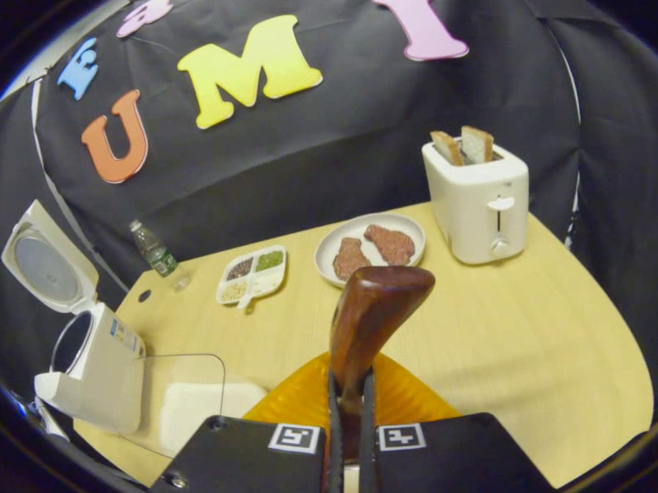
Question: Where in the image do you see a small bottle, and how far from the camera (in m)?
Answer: x=154, y=251, 0.542 metres

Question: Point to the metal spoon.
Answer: No metal spoon in view, so I can't say.

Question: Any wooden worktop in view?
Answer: yes

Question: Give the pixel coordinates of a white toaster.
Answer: x=479, y=200

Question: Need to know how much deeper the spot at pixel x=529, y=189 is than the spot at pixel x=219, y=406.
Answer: Depth difference is 0.329 metres.

